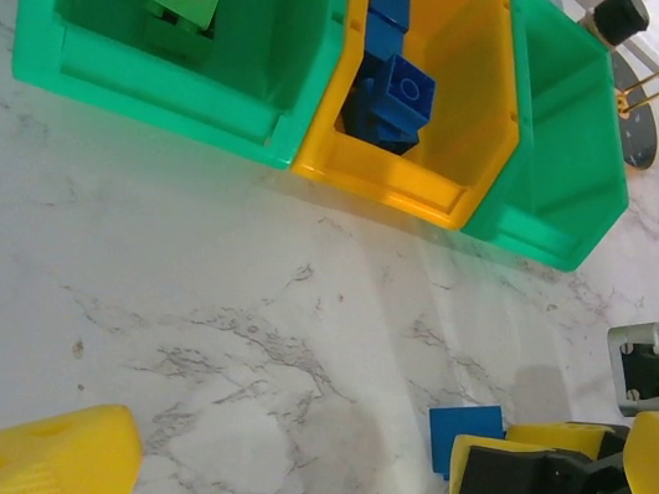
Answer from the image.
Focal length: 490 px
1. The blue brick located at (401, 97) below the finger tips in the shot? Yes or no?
no
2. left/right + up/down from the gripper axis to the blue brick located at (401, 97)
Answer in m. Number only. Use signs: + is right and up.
[+0.009, +0.028]
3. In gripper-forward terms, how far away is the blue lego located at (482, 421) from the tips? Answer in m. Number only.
0.143
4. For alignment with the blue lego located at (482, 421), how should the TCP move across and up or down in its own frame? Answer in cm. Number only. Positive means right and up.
[+5.9, -14.2]
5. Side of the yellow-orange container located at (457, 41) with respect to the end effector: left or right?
right
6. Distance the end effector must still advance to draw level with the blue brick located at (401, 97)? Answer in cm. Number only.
22.3
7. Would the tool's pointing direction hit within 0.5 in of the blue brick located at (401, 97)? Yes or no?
no
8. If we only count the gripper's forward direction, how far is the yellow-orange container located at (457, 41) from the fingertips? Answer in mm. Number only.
320
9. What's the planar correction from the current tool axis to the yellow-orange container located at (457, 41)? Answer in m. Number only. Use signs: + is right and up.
[+0.051, +0.052]
